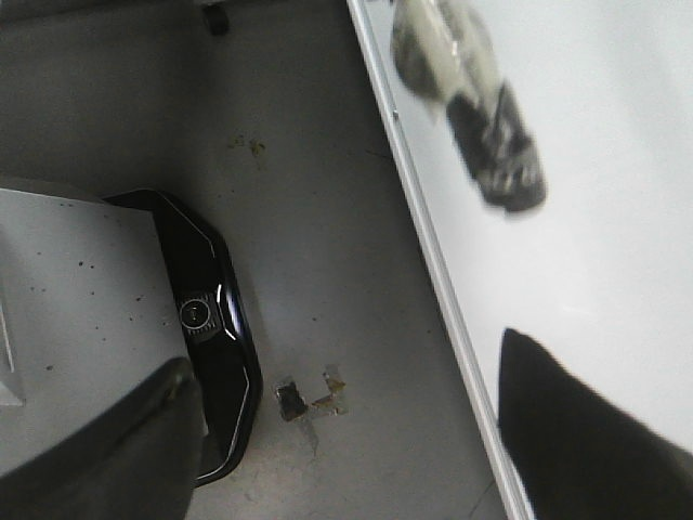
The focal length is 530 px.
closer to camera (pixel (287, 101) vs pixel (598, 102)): Pixel (598, 102).
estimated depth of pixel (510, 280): 38 centimetres.
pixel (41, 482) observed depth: 7 centimetres.
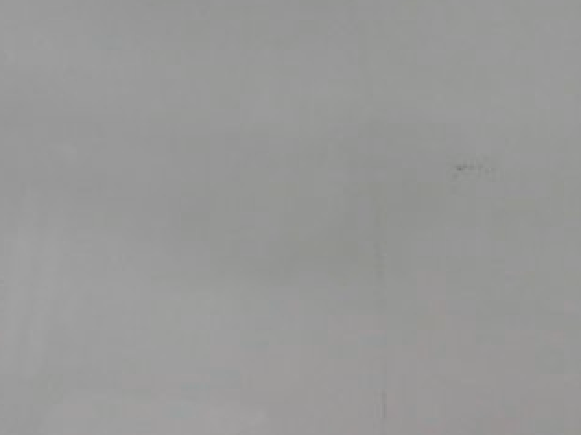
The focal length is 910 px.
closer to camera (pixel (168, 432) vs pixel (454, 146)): Pixel (454, 146).
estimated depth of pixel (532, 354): 33 centimetres.
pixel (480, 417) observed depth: 34 centimetres.
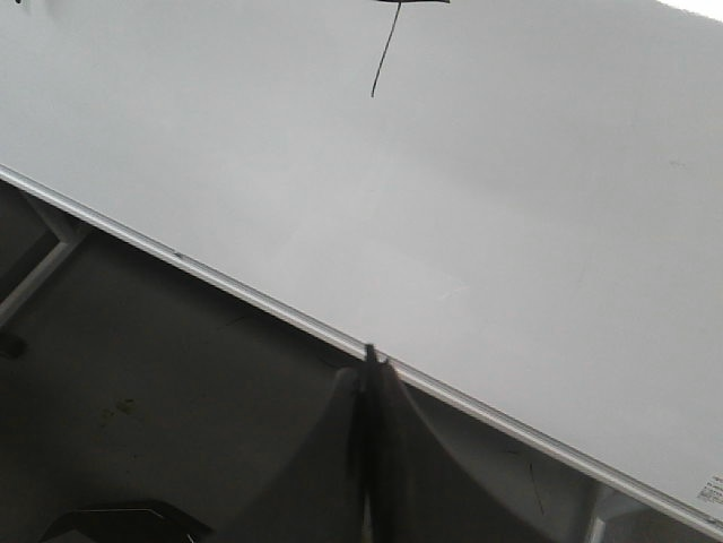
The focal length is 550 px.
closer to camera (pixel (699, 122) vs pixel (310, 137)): Pixel (699, 122).
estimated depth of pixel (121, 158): 54 centimetres.
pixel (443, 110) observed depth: 40 centimetres.
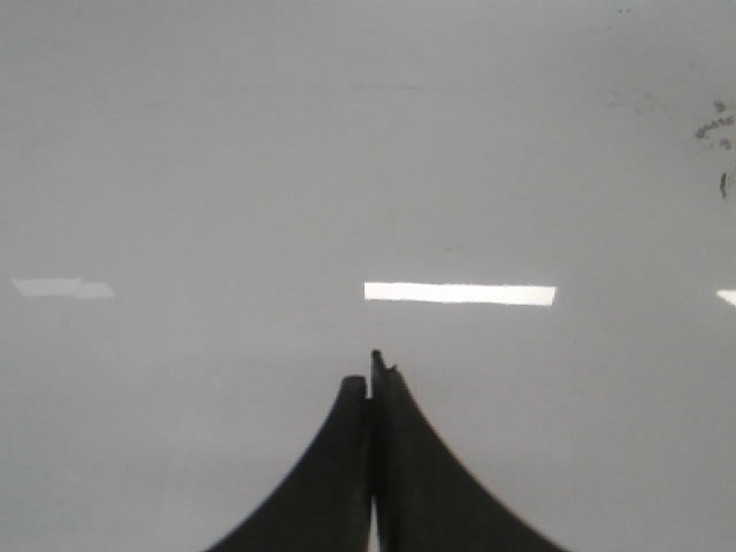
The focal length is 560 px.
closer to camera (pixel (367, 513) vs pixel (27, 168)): Pixel (367, 513).
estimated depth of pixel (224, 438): 33 centimetres.
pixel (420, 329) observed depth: 33 centimetres.
